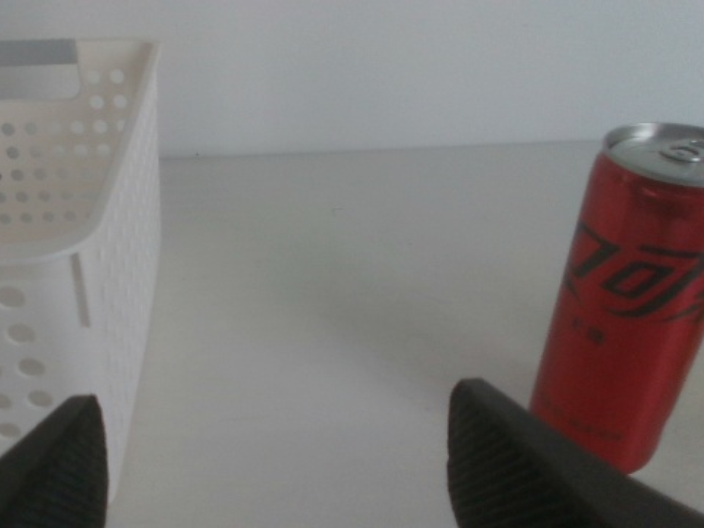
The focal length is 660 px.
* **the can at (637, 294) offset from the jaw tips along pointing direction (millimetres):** 111
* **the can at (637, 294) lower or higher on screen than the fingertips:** higher
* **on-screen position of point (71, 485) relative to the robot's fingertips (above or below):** below
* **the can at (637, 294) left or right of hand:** right
